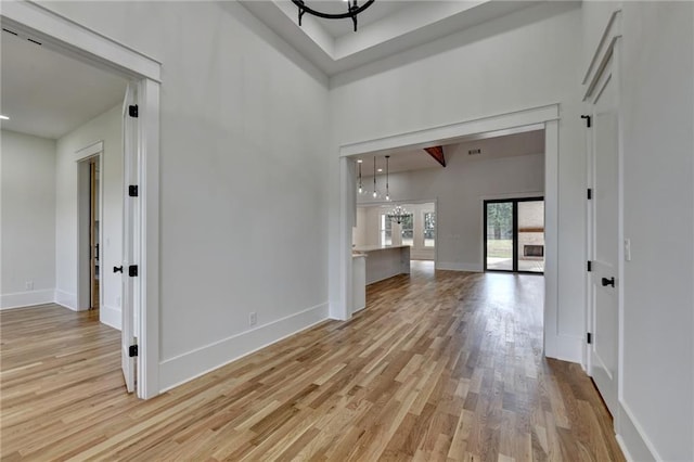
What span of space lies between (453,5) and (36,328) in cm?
641

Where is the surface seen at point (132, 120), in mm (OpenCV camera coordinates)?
(-1695, -871, 2326)

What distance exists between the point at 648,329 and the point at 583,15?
2887mm

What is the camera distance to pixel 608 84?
210cm

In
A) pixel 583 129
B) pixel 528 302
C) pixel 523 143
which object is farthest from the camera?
pixel 523 143

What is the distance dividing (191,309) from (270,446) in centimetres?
135

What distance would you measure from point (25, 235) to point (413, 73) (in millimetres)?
6628

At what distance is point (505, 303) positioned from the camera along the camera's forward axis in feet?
16.9

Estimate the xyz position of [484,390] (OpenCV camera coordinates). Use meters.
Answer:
(1.07, 1.25, 2.30)

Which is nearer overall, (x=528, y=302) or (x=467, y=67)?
(x=467, y=67)

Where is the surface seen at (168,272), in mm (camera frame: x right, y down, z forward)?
(-1441, 337, 2375)

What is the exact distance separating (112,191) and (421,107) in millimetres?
4340

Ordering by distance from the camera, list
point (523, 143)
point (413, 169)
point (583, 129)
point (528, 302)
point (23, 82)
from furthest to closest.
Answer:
1. point (413, 169)
2. point (523, 143)
3. point (528, 302)
4. point (23, 82)
5. point (583, 129)

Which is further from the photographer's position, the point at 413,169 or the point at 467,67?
the point at 413,169

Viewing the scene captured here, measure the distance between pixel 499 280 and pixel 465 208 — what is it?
2684 millimetres

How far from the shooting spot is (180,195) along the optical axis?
8.08 feet

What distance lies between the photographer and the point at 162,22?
2.33 metres

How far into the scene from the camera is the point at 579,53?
111 inches

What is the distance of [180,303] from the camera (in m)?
2.46

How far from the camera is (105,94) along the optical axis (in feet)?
12.1

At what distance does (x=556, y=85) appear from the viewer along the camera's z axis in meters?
2.91

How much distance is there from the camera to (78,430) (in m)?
1.84

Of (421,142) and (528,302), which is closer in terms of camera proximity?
(421,142)
